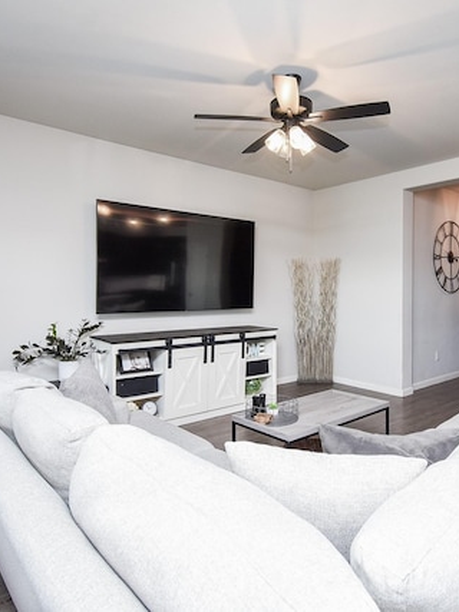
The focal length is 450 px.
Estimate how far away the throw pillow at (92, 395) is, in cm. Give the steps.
Endpoints: (70, 375), (117, 422)
True size ~ 29.2 cm
Size in the image = sqrt((117 - 70)**2 + (422 - 375)**2) = 66 px
Depth = focal length * true size / size in the image = 450 * 29.2 / 66 = 199.1 cm
